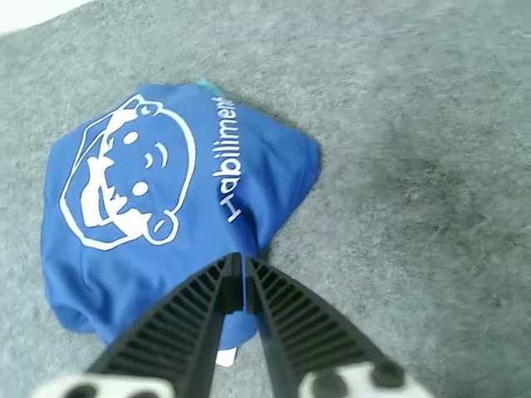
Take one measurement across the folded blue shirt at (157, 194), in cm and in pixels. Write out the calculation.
True size: about 22.6 cm
Edges: (42, 263), (281, 122)
Apparent size = sqrt((281 - 42)^2 + (263 - 122)^2) = 277 px
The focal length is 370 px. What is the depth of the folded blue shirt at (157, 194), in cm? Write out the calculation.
Distance = focal length * true size / apparent size = 370 * 22.6 / 277 = 30.2 cm
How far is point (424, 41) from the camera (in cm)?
32.7
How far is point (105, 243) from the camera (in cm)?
29.8
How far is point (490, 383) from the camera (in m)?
0.259
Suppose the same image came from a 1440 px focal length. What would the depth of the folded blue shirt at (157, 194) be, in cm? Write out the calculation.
Distance = focal length * true size / apparent size = 1440 * 22.6 / 277 = 117.5 cm
